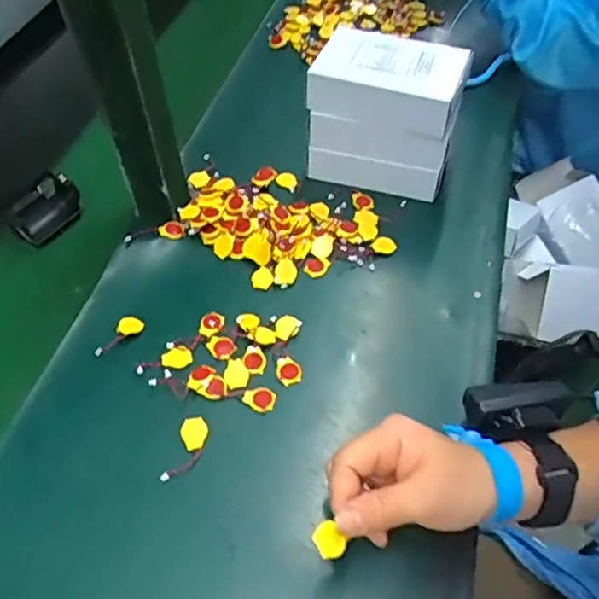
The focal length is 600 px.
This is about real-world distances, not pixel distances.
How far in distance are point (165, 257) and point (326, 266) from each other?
0.156 metres

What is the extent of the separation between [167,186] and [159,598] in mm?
352

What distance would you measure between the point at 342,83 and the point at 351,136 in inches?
2.24

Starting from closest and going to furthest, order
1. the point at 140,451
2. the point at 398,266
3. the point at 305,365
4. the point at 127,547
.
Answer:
the point at 127,547 → the point at 140,451 → the point at 305,365 → the point at 398,266

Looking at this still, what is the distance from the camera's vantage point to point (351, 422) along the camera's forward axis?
1.550 ft

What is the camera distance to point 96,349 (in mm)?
510

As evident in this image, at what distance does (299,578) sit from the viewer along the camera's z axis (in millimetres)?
401

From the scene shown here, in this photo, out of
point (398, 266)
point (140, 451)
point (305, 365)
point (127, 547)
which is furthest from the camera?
point (398, 266)

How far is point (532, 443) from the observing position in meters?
0.402

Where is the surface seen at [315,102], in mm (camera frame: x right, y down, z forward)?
(15, -193, 586)

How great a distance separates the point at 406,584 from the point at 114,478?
0.715 ft

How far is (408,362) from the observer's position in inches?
19.76

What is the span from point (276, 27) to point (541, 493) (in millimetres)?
746

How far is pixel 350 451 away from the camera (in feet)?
1.244

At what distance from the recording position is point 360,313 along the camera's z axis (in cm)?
53.8

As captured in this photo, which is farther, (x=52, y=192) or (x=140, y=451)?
(x=52, y=192)

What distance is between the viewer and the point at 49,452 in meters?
0.454

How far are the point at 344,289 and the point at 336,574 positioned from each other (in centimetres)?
24.7

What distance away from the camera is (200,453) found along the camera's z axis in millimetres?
450

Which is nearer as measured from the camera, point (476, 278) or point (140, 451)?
point (140, 451)

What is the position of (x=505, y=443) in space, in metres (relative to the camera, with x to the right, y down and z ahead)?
(0.142, 0.099, 0.413)

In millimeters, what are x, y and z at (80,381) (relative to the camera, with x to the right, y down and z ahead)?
(-180, 68, 493)
